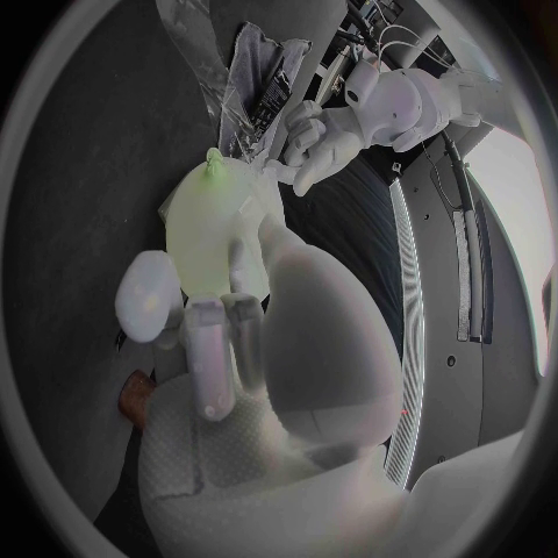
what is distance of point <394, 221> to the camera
4.7 feet
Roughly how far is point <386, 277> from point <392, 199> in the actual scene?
3.7 feet
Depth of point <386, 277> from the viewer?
3.7 feet
